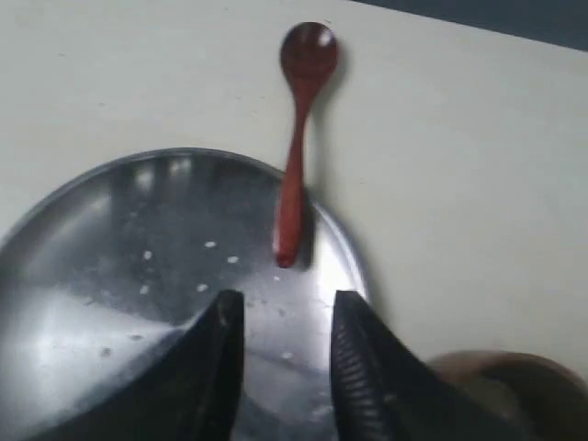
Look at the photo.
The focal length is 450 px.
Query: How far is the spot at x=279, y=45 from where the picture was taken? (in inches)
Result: 12.6 in
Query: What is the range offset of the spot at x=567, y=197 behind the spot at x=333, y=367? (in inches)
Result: 6.9 in
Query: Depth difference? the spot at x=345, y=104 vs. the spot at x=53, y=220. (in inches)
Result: 2.6 in
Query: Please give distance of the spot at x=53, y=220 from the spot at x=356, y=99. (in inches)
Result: 7.7 in
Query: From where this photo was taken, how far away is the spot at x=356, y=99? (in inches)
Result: 12.0 in
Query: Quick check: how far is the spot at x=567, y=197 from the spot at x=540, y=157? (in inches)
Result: 1.2 in
